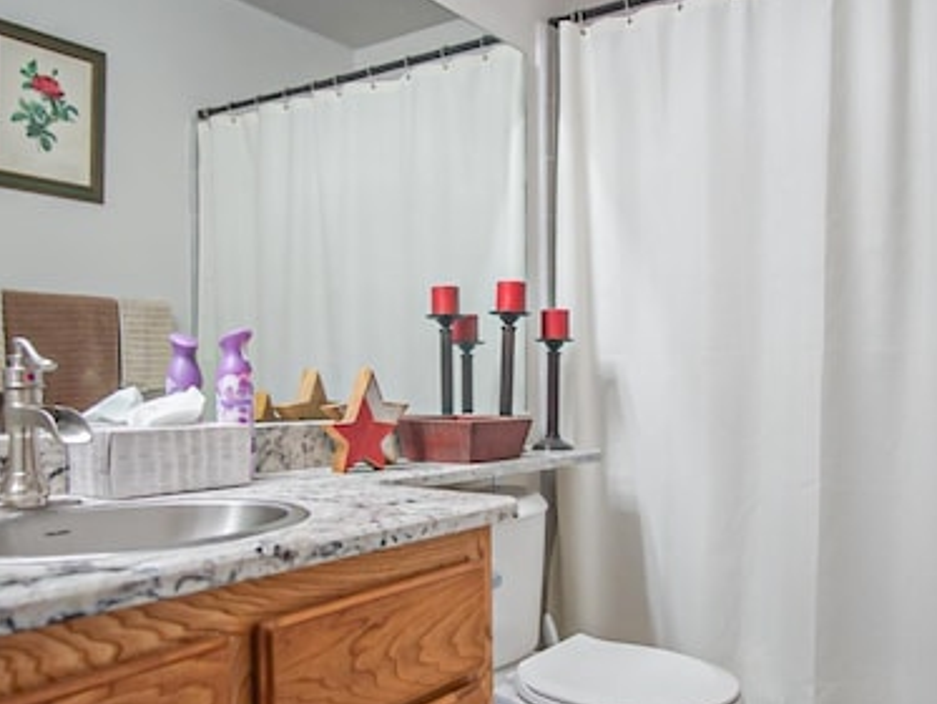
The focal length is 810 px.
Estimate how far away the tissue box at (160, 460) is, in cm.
122.8
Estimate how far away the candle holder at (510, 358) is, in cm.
201.6
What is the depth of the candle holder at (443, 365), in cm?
198.9
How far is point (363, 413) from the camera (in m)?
1.549
